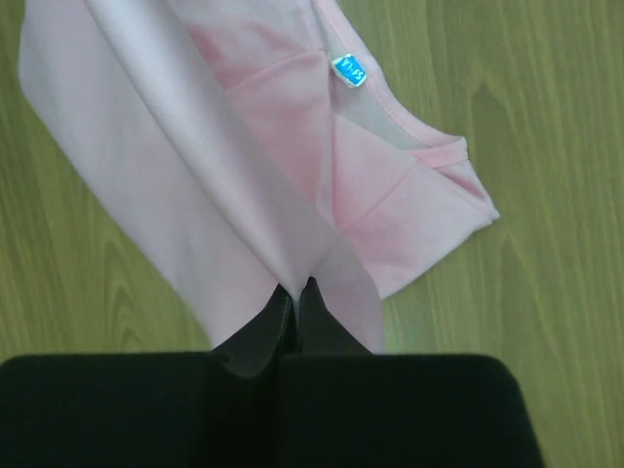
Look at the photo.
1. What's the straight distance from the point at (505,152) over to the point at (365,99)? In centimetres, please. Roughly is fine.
Just about 10 cm.
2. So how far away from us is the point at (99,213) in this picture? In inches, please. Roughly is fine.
11 in from the camera.
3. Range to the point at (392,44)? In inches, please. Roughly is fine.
It's about 10 in away.
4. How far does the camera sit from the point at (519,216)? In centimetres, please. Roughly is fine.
Roughly 26 cm.
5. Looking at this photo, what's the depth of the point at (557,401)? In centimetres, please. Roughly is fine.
It's about 27 cm away.
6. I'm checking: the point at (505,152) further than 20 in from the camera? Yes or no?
No
